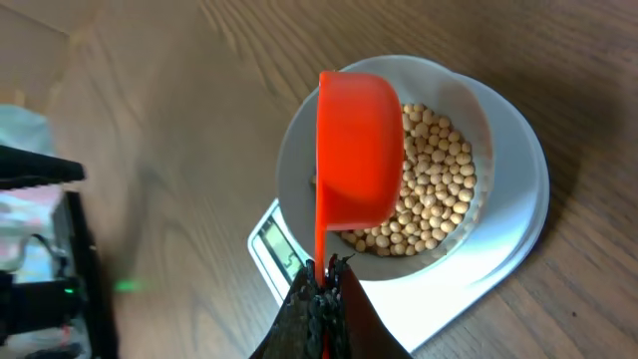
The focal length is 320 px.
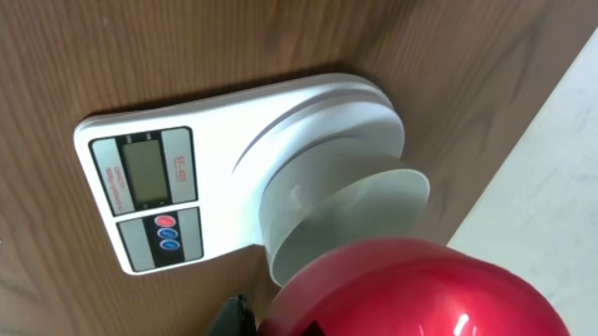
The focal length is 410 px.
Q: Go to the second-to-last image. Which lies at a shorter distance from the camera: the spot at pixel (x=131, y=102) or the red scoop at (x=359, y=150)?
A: The red scoop at (x=359, y=150)
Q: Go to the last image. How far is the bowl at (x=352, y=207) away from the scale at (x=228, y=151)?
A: 8.3 centimeters
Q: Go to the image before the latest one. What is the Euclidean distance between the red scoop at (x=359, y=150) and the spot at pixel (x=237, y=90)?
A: 30.0 centimeters
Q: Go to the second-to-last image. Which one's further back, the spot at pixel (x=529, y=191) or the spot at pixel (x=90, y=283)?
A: The spot at pixel (x=90, y=283)
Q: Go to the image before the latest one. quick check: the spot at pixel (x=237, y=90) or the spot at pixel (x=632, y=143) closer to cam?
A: The spot at pixel (x=632, y=143)
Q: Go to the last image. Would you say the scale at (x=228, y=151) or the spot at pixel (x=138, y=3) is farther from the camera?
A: The scale at (x=228, y=151)
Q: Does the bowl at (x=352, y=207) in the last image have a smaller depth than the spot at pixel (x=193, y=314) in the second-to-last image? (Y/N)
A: Y
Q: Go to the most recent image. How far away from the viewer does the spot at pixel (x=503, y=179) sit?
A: 55.0 centimeters
